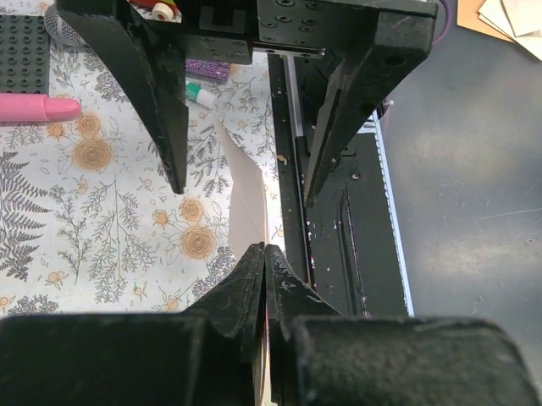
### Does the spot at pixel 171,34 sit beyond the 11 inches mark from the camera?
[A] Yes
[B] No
[B]

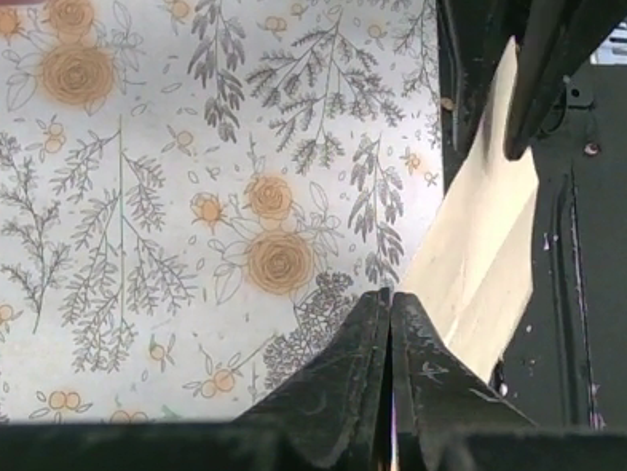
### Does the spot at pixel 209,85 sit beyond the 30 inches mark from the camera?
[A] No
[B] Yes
[A]

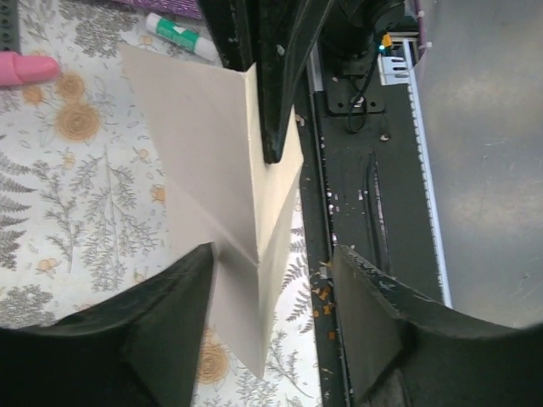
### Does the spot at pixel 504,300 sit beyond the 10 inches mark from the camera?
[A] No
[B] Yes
[B]

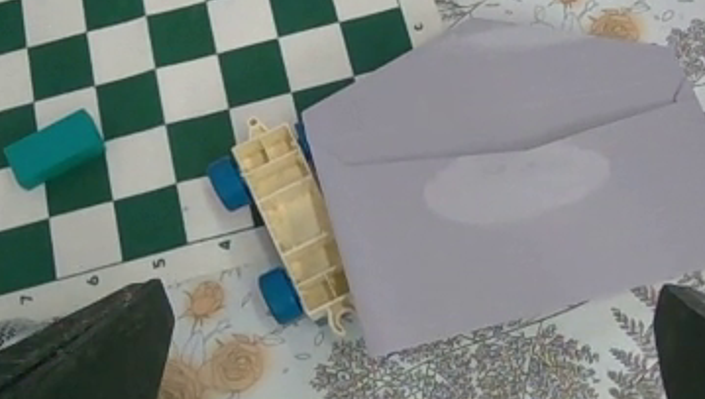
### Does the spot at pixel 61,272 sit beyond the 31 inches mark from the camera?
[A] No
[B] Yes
[A]

